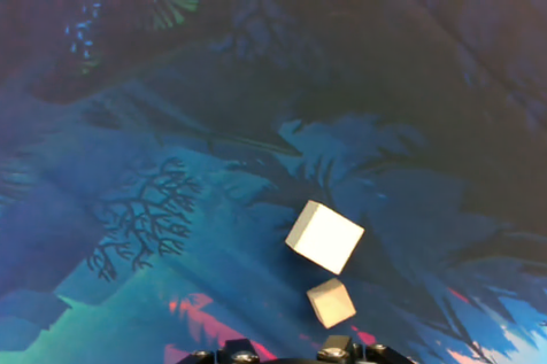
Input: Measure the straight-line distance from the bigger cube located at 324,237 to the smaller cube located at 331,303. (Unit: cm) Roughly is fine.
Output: 4
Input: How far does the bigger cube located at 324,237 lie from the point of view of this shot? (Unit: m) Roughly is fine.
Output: 0.29
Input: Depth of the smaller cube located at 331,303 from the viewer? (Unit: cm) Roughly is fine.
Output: 31
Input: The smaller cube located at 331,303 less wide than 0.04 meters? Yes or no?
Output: yes
